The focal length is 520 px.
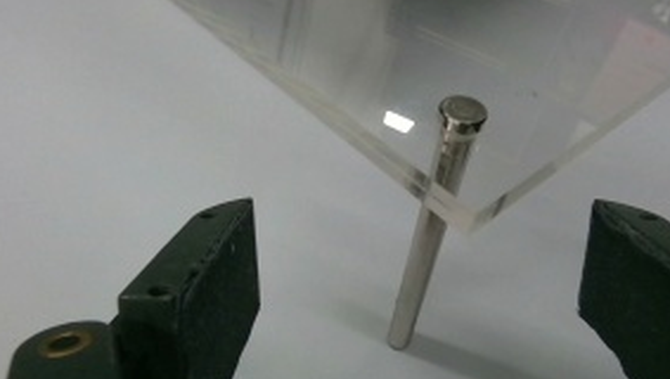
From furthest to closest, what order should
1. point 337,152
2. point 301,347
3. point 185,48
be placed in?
point 185,48
point 337,152
point 301,347

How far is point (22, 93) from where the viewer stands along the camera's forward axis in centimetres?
20.7

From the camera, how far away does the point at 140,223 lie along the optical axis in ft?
0.531

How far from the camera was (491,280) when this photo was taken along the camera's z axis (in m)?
0.135

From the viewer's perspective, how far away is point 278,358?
0.426 feet

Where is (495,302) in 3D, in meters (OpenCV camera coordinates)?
(0.042, 0.029, 0.131)

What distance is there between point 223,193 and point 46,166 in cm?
6.6

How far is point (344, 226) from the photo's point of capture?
0.495 feet

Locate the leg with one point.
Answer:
(432,226)

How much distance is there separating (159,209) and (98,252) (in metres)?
0.021

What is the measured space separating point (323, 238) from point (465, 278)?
0.137 ft

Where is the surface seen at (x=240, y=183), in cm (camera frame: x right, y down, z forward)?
(-3.0, -0.2, 16.6)

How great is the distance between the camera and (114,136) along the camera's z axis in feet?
0.612

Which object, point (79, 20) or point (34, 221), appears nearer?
point (34, 221)

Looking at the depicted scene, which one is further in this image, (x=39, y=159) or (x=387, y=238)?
(x=39, y=159)

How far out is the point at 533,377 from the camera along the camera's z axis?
0.118 m

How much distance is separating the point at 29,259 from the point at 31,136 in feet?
0.176

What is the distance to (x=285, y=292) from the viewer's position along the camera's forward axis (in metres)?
0.141
